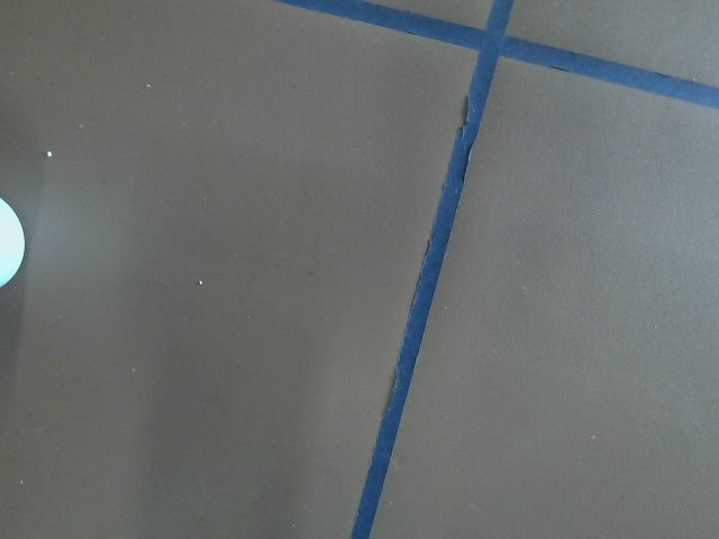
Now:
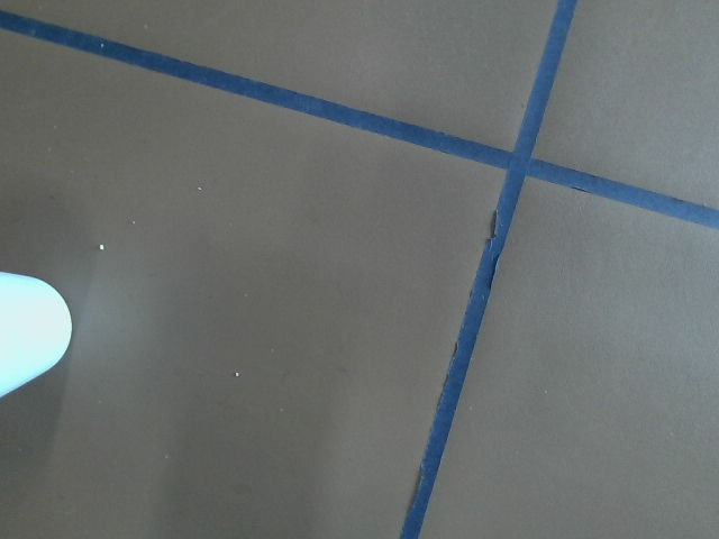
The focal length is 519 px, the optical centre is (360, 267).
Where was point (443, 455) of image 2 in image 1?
[418, 357]
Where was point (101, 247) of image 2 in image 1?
[49, 154]
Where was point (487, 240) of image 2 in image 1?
[459, 129]
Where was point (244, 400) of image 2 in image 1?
[210, 309]
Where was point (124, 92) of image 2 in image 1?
out of view
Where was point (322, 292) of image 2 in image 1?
[286, 192]
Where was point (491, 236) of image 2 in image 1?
[463, 124]
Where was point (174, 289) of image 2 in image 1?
[129, 195]
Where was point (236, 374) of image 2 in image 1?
[200, 282]
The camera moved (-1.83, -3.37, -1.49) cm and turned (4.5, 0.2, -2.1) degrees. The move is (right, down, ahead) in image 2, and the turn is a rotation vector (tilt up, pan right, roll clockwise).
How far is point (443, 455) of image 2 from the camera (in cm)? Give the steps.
Same point in image 1: (418, 357)
Lens distortion: small
Without the rotation = (418, 357) rotated by (-4.5, -0.2, 2.1) degrees = (413, 402)
Parallax in y = 402 − 455 = -53 px
Pixels from centre = 402 − 267 = 135 px
Depth = (focal length × move down − pixels from centre × move ahead) ÷ parallax = (519 × (-3.37) − 135 × (-1.49)) ÷ (-53) = (-1749.03 − (-201.15)) ÷ (-53) = -1547.88 ÷ (-53) = 29.2 cm
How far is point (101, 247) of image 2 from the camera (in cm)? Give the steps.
Same point in image 1: (49, 154)
Lens distortion: small
Without the rotation = (49, 154) rotated by (-4.5, -0.2, 2.1) degrees = (55, 185)
Parallax in y = 185 − 247 = -62 px
Pixels from centre = 185 − 267 = -82 px
Depth = (focal length × move down − pixels from centre × move ahead) ÷ parallax = (519 × (-3.37) − (-82) × (-1.49)) ÷ (-62) = (-1749.03 − 122.18) ÷ (-62) = -1871.21 ÷ (-62) = 30.2 cm
